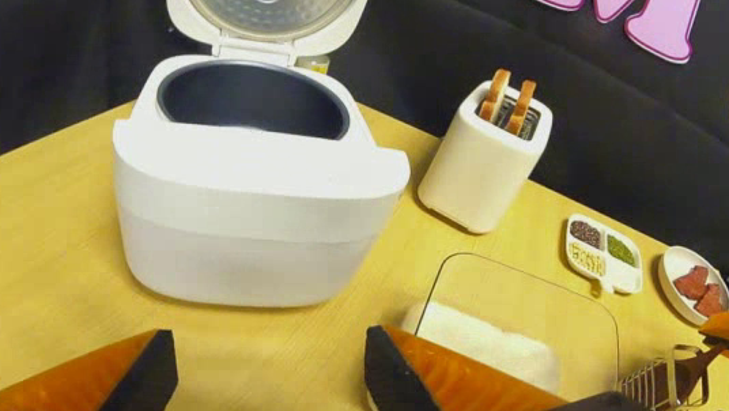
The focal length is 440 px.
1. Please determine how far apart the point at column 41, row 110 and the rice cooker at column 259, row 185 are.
Roughly 902 mm
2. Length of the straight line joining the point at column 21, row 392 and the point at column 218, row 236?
Roughly 211 mm
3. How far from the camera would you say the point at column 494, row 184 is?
Roughly 536 mm
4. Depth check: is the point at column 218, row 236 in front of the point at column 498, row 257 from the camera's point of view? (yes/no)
Yes
